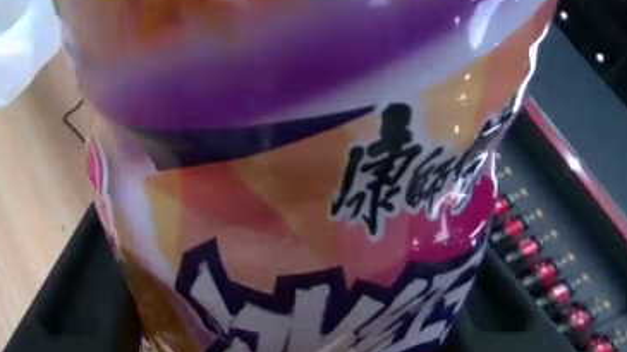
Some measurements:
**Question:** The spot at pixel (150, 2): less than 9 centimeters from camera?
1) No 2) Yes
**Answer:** 2

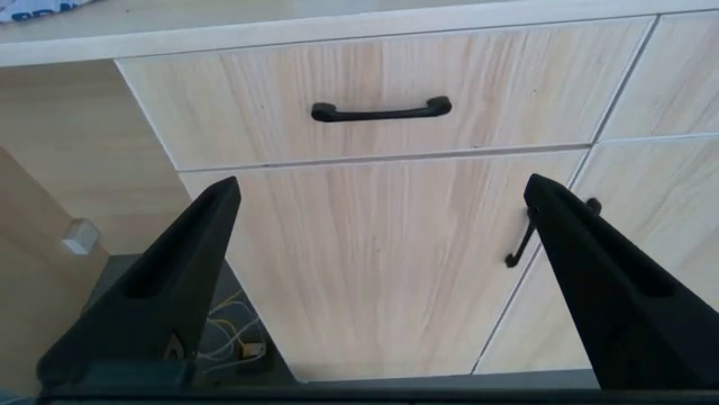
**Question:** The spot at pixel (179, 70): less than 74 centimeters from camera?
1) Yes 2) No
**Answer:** 1

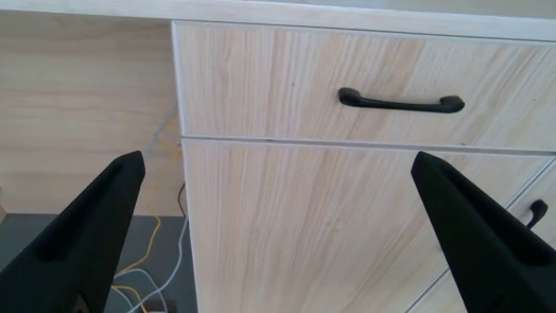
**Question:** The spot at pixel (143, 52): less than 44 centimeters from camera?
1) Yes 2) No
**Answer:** 2

